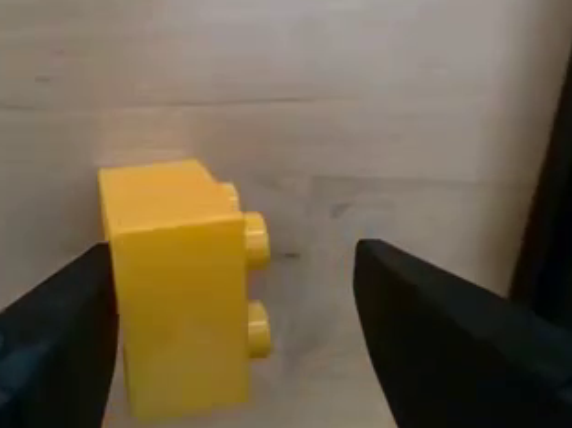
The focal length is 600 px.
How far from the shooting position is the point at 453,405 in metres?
0.08

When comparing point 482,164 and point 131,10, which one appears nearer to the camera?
point 131,10

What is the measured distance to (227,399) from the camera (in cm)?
10.2

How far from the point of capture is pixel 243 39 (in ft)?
0.36

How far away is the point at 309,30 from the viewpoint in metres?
0.11

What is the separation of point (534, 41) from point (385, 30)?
3.4 cm

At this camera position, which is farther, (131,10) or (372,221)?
(372,221)

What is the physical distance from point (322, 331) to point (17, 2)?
0.09m

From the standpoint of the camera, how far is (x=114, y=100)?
106mm

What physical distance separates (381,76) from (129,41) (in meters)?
0.05

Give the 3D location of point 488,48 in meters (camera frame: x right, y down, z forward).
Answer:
(0.041, -0.034, 0.129)

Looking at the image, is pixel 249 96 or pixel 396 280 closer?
pixel 396 280

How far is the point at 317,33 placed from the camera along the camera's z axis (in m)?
0.12

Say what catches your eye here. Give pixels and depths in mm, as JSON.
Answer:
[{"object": "yellow block", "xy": [179, 285], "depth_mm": 91}]

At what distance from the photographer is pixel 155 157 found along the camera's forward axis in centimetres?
11.2

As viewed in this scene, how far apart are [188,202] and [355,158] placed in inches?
1.75

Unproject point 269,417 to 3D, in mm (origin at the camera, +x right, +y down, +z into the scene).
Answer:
(-4, 47, 141)

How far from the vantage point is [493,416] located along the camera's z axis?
7.3 centimetres
